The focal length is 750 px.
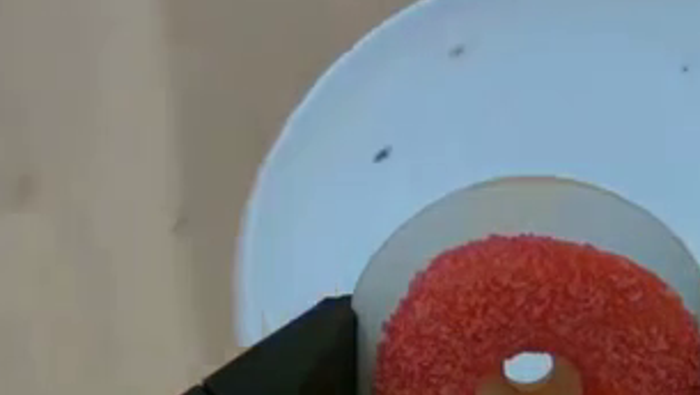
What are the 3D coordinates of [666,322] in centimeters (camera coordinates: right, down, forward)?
(3.6, 1.4, 8.0)

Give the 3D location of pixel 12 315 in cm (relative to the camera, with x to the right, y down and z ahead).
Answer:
(-10.5, 3.7, 25.1)

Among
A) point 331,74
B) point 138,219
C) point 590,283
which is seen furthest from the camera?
point 138,219

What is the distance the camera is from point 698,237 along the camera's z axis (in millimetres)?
212

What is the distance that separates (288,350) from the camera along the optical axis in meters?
0.086

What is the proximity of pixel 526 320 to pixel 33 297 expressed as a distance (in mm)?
205

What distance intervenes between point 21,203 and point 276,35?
0.310ft

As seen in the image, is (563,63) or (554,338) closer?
(554,338)

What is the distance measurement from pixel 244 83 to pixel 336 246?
5.5 cm

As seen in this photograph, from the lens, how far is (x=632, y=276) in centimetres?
8.0

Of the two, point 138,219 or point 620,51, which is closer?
point 620,51

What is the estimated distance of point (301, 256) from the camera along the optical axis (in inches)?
8.85

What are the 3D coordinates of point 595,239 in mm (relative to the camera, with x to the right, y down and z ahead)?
(28, 5, 83)

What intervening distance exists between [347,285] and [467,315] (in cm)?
14.7

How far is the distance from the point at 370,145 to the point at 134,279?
87 millimetres

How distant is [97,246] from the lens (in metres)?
0.241

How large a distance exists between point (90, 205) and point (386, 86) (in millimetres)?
98

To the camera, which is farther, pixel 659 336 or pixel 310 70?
pixel 310 70

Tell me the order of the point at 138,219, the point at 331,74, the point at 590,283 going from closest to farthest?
the point at 590,283, the point at 331,74, the point at 138,219

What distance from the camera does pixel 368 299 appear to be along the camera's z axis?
9.9 cm

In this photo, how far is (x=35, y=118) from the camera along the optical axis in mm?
231

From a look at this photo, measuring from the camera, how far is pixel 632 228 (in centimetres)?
8.7

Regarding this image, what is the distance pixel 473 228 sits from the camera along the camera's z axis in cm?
9.0
